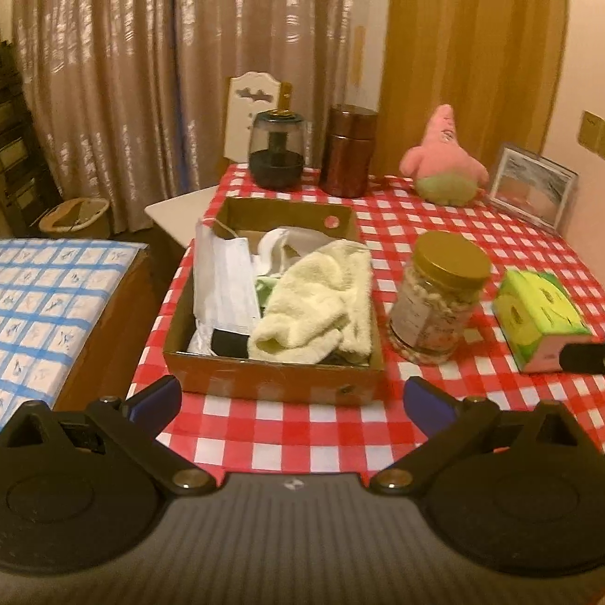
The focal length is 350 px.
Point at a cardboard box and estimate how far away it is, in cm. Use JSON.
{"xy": [538, 318], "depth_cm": 34.7}
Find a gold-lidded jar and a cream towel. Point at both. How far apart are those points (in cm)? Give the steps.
Gold-lidded jar: at (447, 272), depth ≈ 32.2 cm
Cream towel: at (319, 309), depth ≈ 38.0 cm
Gap across the image ≈ 13.2 cm
Depth gap = 38.0 - 32.2 = 5.8 cm
Straight-line distance = √(gap across the image² + depth gap²) = √(13.2² + 5.8²) = 14.4 cm
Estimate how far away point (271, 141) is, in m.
0.67
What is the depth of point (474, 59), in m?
0.61
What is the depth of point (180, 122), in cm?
152.8
